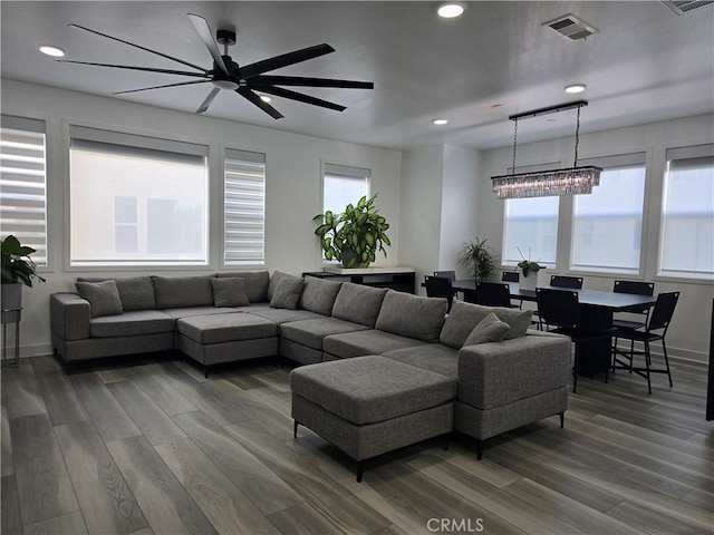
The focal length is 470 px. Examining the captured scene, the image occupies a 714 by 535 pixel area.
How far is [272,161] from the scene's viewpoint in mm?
6422

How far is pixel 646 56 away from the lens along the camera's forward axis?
11.8 feet

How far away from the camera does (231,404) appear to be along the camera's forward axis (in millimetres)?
3703

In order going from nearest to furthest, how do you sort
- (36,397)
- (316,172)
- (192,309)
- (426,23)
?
(426,23)
(36,397)
(192,309)
(316,172)

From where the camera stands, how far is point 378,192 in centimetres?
758

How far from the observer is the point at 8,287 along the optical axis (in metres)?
4.22

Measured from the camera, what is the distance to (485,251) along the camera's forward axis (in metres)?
7.46

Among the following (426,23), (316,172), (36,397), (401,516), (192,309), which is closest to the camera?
(401,516)

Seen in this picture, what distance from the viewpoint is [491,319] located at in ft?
10.8

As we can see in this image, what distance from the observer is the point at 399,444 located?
2689mm

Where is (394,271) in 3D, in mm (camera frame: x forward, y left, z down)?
(7211, -578, 60)

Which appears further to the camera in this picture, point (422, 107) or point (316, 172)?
point (316, 172)

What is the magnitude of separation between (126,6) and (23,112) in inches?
99.1

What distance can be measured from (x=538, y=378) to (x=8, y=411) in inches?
149

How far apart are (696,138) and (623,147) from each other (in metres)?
0.78

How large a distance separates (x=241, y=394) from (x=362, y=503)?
6.25 ft

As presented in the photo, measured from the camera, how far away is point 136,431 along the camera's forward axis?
313 centimetres

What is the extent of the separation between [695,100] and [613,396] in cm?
312

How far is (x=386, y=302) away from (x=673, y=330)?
3.64 meters

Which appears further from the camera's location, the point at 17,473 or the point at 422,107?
the point at 422,107

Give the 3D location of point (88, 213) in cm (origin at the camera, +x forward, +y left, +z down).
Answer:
(518, 298, -60)

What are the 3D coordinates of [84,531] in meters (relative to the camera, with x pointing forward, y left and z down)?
(2.08, 1.22, 1.18)

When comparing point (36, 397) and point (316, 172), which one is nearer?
point (36, 397)
